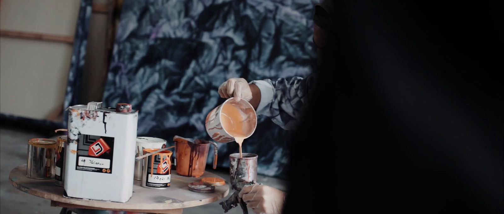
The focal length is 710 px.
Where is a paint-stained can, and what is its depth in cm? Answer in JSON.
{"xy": [100, 152], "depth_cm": 182.8}
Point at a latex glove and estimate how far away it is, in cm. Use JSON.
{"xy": [236, 89], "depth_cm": 216.3}
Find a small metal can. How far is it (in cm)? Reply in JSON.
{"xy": [60, 160], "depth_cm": 197.2}
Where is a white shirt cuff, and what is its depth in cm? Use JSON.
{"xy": [264, 97], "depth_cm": 234.5}
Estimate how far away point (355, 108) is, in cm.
106.1
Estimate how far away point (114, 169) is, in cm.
183.8
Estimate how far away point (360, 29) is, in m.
1.05
